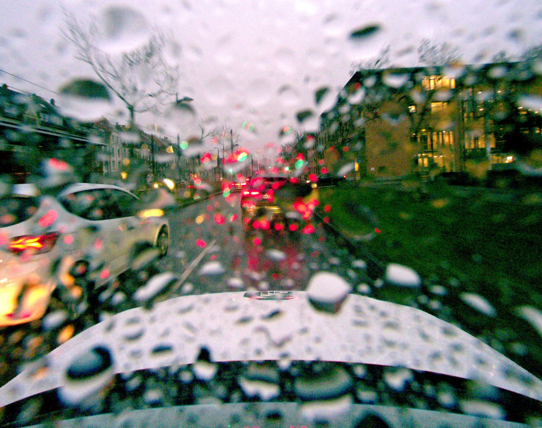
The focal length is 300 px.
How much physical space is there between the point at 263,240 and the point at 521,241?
5.50 metres

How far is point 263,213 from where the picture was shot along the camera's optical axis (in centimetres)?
853

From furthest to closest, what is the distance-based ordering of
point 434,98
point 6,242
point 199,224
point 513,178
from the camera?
point 513,178, point 434,98, point 199,224, point 6,242

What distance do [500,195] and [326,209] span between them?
691 centimetres

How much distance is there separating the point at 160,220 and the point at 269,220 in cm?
383

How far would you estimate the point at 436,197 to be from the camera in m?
12.4

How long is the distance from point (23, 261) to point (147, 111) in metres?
12.1

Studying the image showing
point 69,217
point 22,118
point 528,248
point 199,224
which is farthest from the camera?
point 22,118

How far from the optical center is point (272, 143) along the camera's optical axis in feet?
27.5

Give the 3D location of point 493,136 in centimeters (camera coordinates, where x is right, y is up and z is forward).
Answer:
(1388, 483, 1875)

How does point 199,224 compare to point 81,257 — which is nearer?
point 81,257

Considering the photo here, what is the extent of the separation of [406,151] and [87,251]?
40496mm

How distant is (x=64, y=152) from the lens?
8310 mm

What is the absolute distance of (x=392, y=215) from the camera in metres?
8.92

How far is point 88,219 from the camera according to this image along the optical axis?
344cm

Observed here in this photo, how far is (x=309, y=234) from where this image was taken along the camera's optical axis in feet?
27.4

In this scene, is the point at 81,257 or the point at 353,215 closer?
the point at 81,257

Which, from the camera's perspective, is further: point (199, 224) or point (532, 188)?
point (532, 188)

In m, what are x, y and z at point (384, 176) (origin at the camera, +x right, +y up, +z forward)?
(14.48, 4.83, 38.43)

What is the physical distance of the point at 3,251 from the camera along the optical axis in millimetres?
2380

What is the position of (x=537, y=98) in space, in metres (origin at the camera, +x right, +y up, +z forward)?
(17.28, 7.42, 19.18)

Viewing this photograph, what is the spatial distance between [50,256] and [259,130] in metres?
6.20

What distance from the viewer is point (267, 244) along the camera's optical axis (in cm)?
849
